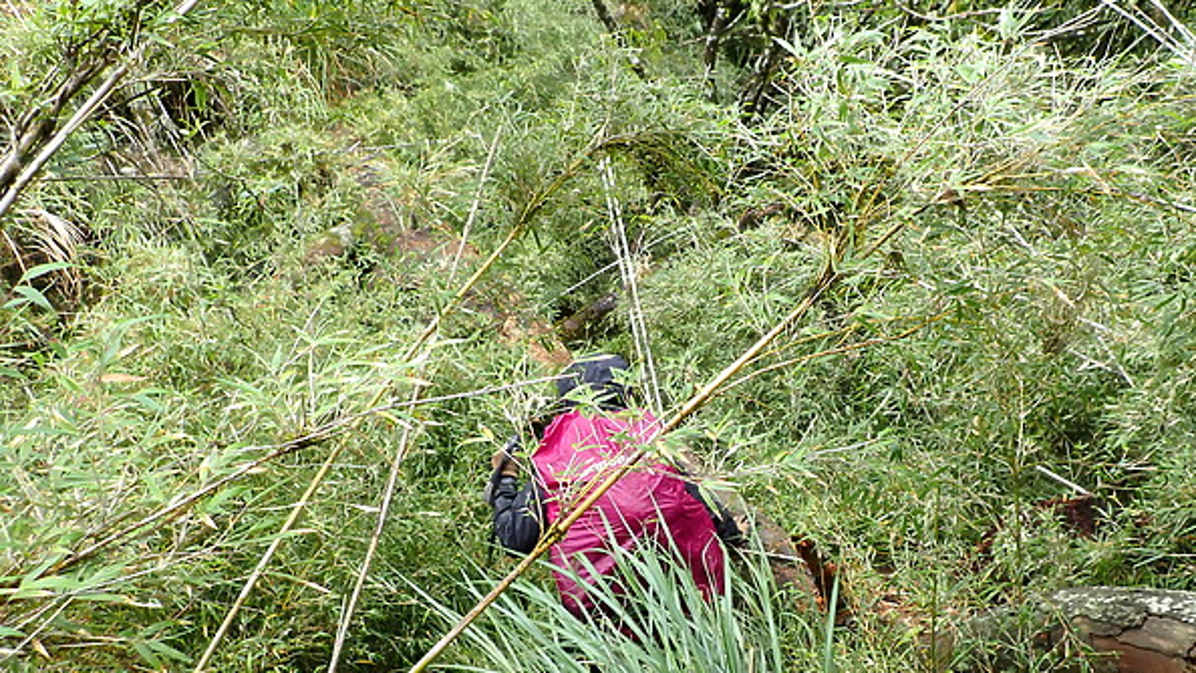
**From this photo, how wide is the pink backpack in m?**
0.42

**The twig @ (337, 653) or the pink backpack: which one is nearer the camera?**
twig

